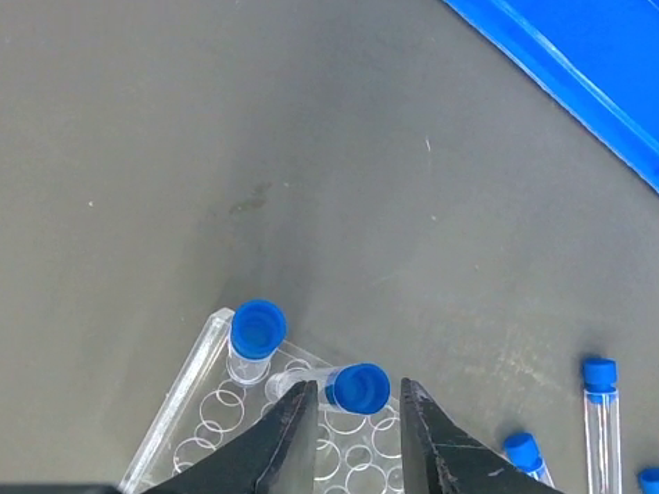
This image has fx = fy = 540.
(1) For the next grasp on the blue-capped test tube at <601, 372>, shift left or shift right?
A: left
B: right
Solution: B: right
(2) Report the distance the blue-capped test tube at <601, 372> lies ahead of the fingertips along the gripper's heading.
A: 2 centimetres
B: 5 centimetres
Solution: B: 5 centimetres
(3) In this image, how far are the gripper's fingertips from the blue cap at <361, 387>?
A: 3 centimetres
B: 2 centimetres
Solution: B: 2 centimetres
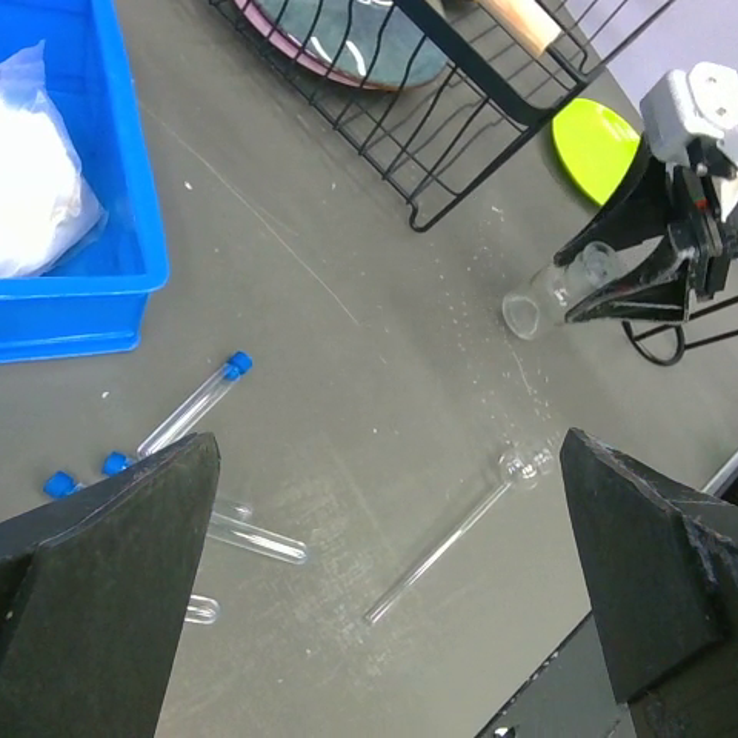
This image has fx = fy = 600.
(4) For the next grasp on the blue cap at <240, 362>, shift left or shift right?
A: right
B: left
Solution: B: left
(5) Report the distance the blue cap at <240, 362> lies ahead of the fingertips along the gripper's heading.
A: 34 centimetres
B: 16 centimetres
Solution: B: 16 centimetres
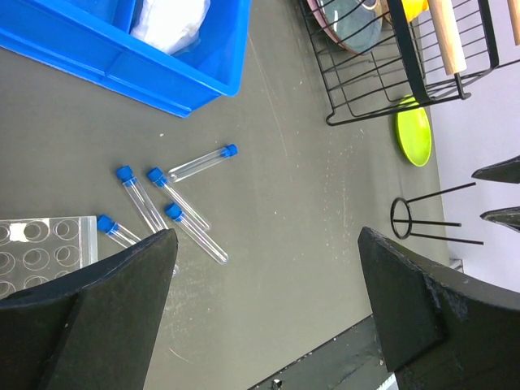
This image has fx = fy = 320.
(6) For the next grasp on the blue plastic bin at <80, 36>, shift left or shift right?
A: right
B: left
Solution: B: left
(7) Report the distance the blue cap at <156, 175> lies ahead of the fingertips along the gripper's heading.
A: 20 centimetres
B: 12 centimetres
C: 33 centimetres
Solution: B: 12 centimetres
